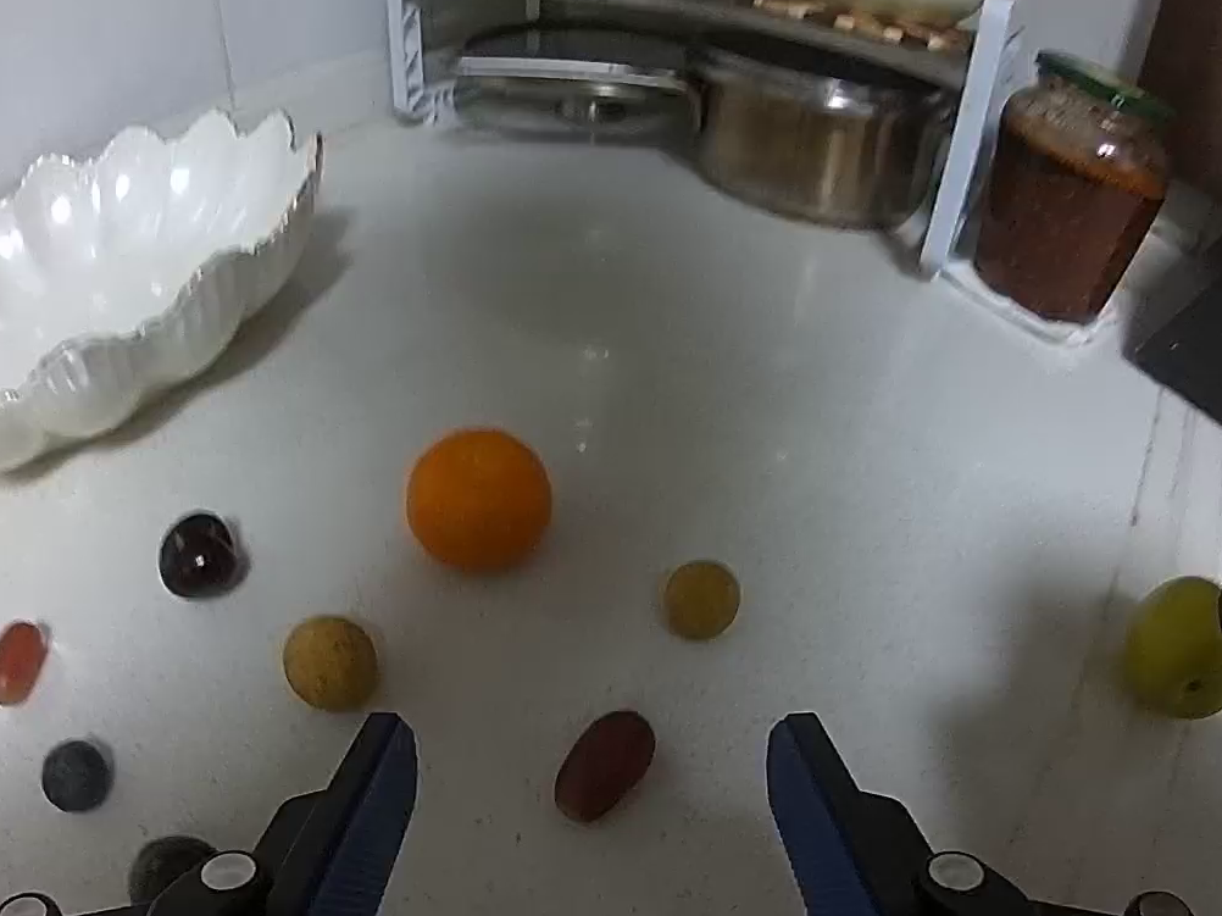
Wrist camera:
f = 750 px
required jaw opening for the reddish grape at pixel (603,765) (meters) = 0.019
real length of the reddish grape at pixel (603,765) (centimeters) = 3.2
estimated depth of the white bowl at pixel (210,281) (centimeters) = 23.2
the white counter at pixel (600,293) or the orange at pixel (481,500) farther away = white counter
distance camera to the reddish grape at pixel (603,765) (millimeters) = 178
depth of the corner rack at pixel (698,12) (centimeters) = 33.1
